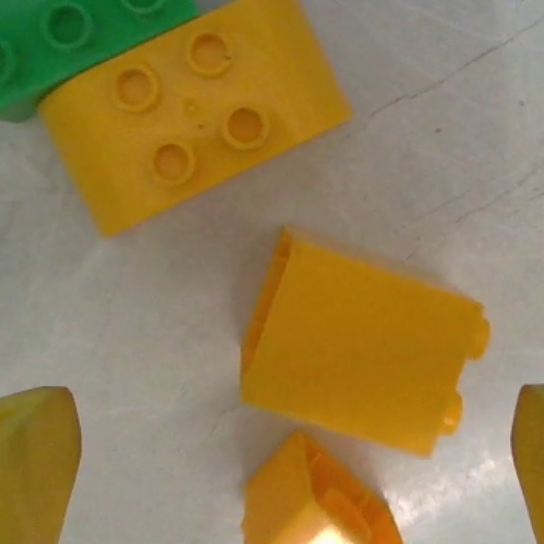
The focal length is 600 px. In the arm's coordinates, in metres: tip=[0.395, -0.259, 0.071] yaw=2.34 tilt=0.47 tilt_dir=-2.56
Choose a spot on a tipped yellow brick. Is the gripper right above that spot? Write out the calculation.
Tipped yellow brick: at (360, 351)
Going straight down, the gripper lands at: (285, 382)
Error right in the image ≈ 0.013 m
Error up in the image ≈ 0.005 m
Image right, in the arm's axes = (cos(yaw), sin(yaw)) = (cos(2.34), sin(2.34)) = (-0.696, 0.718)
Image up, in the arm's axes = (-sin(yaw), cos(yaw)) = (-0.718, -0.696)
Move = error right · image right + error up · image up = 0.013 · (-0.696, 0.718) + 0.005 · (-0.718, -0.696) = (-0.013, 0.006) m
Goal = tip + move = (0.395, -0.259) + (-0.013, 0.006) = (0.382, -0.253) m
Length of the move = √((-0.013)² + 0.006²) = 0.014 m
Lined up (within 0.02 m)? 0.014 < 0.02, so yes
